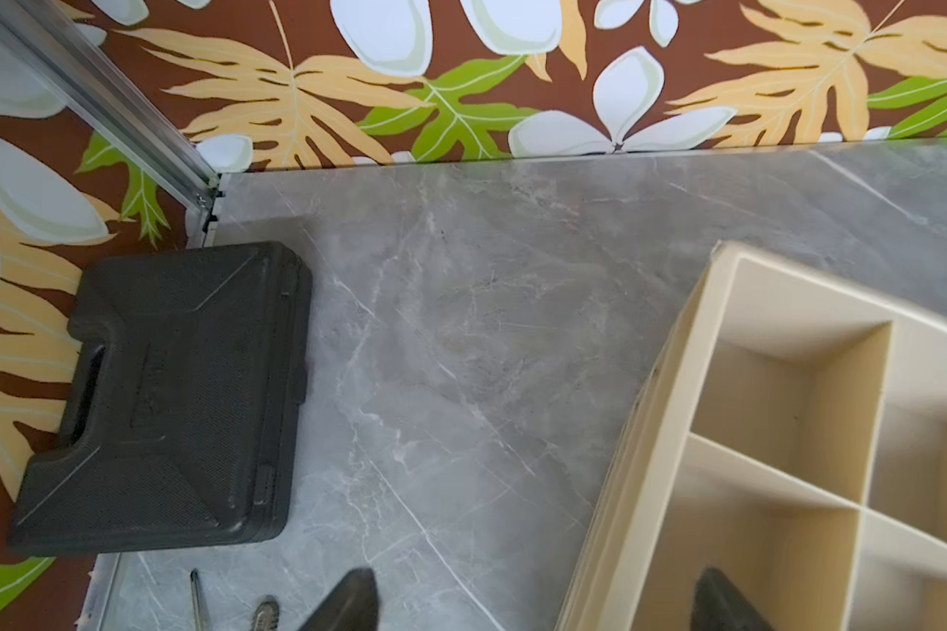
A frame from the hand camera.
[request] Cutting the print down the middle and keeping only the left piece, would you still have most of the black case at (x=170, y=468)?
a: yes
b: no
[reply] a
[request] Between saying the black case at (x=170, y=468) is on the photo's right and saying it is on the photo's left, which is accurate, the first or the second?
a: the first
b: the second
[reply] b
